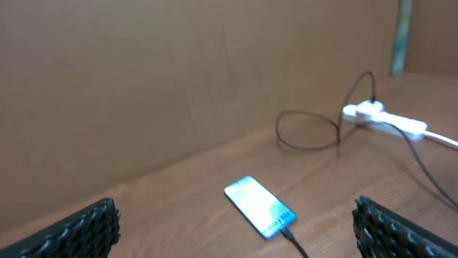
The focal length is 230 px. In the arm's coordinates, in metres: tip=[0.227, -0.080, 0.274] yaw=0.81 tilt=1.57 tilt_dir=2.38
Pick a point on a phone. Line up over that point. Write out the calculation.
Phone: pixel (260, 206)
Going straight down, the gripper lands: below the image
Offset right in the image ≈ 0.013 m
Offset up in the image ≈ 0.275 m
Image right, in the arm's axes = (cos(yaw), sin(yaw)) = (cos(0.81), sin(0.81)) = (0.689, 0.724)
Image up, in the arm's axes = (-sin(yaw), cos(yaw)) = (-0.724, 0.689)
Move = offset right · image right + offset up · image up = 0.013 · (0.689, 0.724) + 0.275 · (-0.724, 0.689) = (-0.190, 0.199) m
Goal = tip + move = (0.227, -0.080) + (-0.190, 0.199) = (0.037, 0.119) m
Length of the move = √((-0.190)² + 0.199²) = 0.275 m
Lined up already (within 0.02 m)? 0.275 ≥ 0.02, so no
